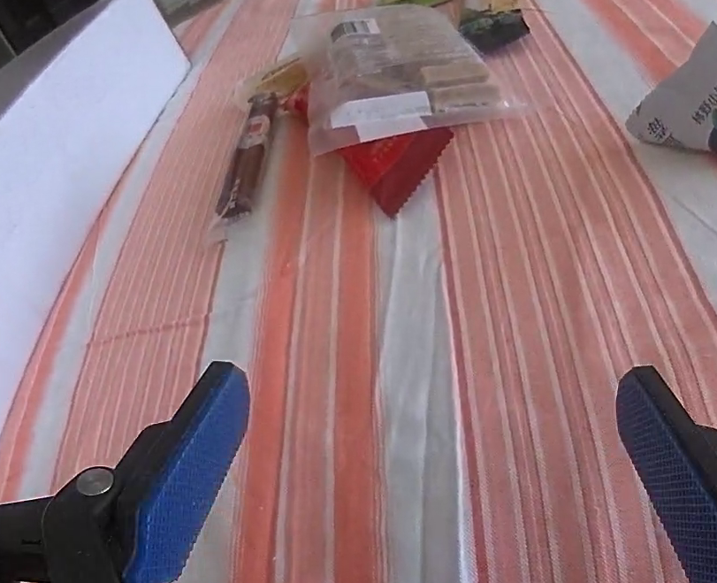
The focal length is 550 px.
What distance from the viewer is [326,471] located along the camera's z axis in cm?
17.3

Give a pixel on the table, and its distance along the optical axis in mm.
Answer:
(699, 303), 149 mm

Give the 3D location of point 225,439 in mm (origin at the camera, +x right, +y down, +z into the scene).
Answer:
(-28, 31, 109)

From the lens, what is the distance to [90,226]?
347mm

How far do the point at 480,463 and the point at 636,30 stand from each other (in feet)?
0.799

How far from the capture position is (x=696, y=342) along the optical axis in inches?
5.61

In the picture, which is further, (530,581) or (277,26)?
(277,26)

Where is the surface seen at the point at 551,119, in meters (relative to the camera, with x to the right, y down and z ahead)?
(0.088, -0.078, 0.229)

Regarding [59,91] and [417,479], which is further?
[59,91]

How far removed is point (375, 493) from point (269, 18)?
0.458 m

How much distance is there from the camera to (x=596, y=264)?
0.175 meters

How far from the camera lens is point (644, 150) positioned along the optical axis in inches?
7.69

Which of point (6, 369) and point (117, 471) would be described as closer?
point (117, 471)

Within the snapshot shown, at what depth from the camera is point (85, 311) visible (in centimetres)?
29.0

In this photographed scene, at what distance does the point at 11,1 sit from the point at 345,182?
3678 mm

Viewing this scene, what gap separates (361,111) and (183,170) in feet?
0.535

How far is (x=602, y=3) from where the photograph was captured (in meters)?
0.275

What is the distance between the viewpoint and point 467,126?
251mm
